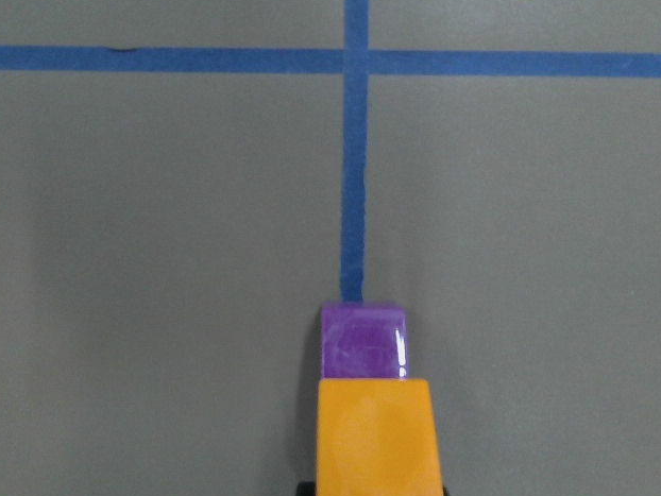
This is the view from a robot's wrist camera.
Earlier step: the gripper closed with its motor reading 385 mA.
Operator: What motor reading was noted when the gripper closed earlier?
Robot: 385 mA
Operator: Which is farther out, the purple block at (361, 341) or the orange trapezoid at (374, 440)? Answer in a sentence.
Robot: The purple block is farther.
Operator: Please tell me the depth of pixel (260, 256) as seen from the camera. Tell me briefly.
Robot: Roughly 0.203 meters.
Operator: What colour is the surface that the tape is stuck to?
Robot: The surface is grey.
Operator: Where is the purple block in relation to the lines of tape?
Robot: The purple block is at the lower end of the vertical tape line.
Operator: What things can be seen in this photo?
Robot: A purple block, an orange block and crossing strips of blue tape on a grey surface are in view.
